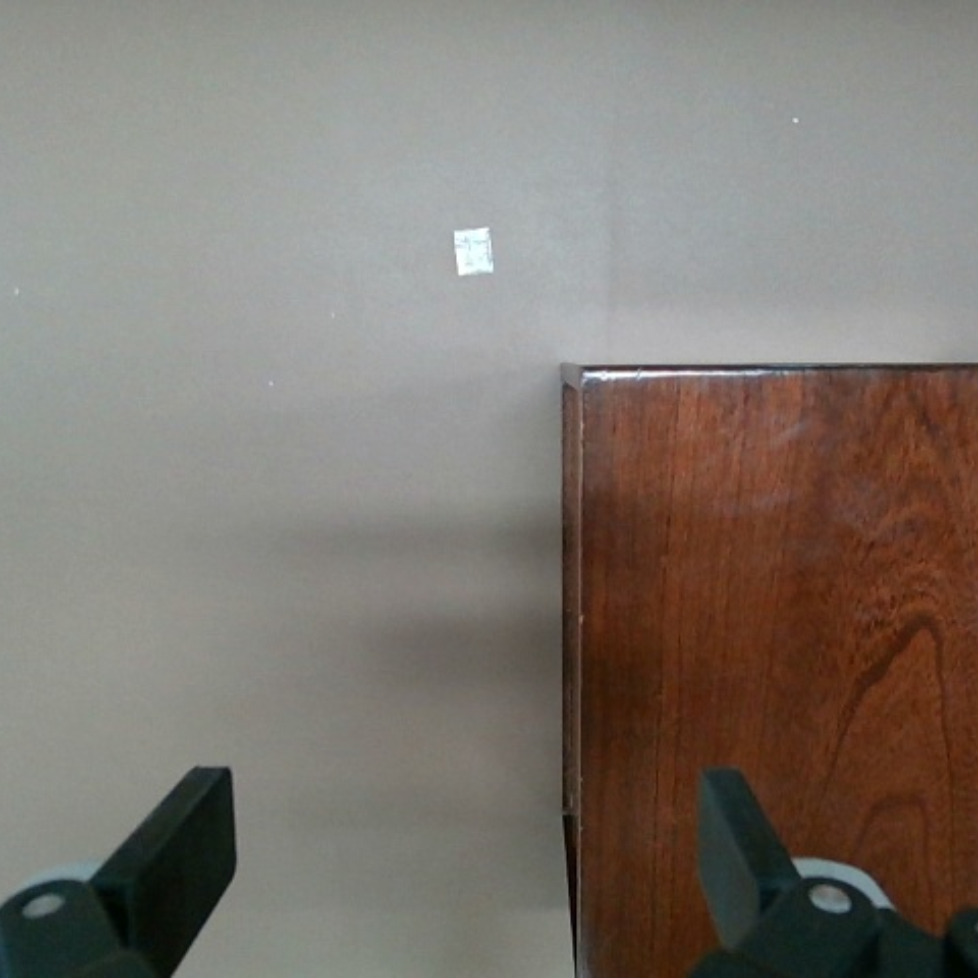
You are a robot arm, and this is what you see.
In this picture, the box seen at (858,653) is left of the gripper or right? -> Right.
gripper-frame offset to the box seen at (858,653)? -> Right by 16.6 cm, down by 2.6 cm and forward by 19.5 cm.
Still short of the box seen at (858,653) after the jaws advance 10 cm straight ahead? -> Yes.
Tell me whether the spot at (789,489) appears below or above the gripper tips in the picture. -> Above.
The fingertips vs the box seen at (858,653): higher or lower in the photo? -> Lower.
